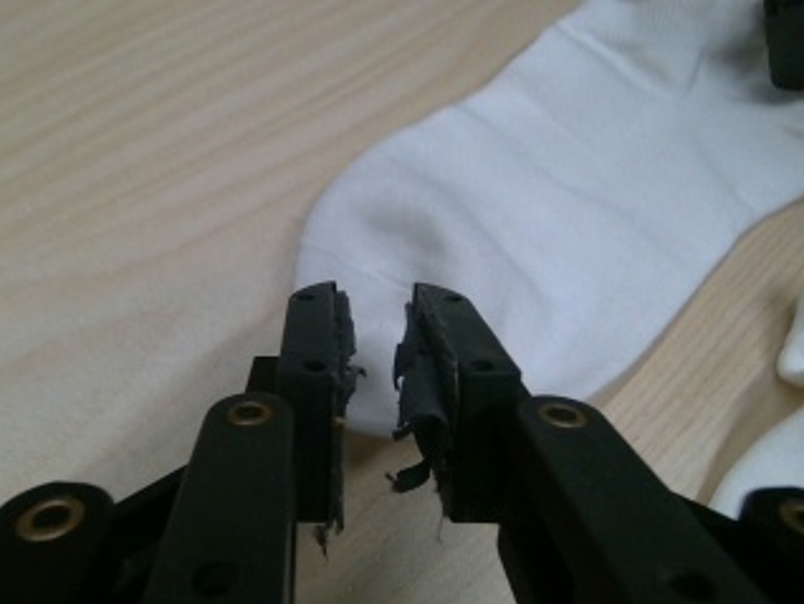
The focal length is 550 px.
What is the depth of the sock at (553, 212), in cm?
15.5
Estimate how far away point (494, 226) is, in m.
0.134
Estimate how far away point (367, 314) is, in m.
0.107
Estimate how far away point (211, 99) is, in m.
0.154
